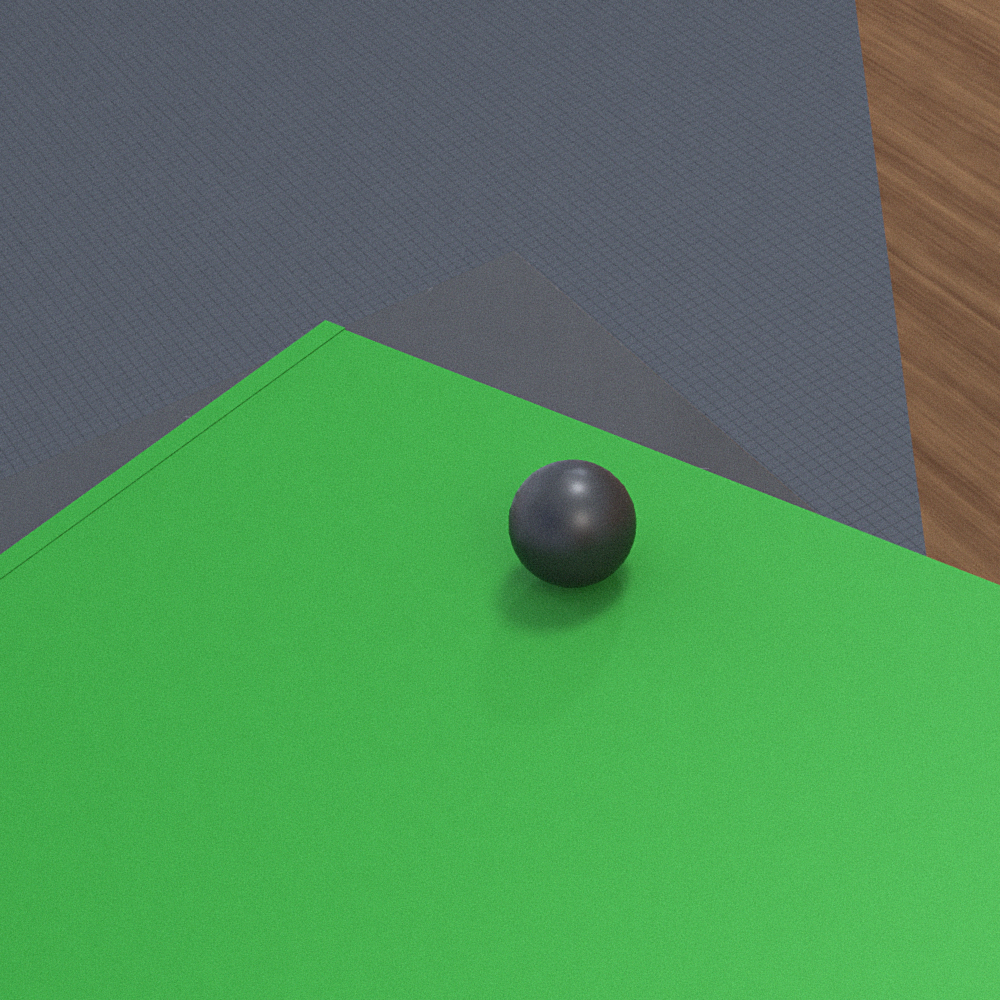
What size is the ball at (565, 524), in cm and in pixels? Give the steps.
True size ≈ 3.9 cm
Endpoints: (508, 524), (636, 524)
Apparent size = 636 − 508 = 128 px
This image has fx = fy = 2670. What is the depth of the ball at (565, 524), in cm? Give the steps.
Depth = focal length × true size ÷ apparent size = 2670 × 3.9 ÷ 128 = 81.4 cm
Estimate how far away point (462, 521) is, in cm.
87.4
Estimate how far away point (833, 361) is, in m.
2.761
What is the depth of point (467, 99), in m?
3.363
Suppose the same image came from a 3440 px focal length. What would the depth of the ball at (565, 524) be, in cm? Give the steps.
Depth = focal length × true size ÷ apparent size = 3440 × 3.9 ÷ 128 = 104.8 cm
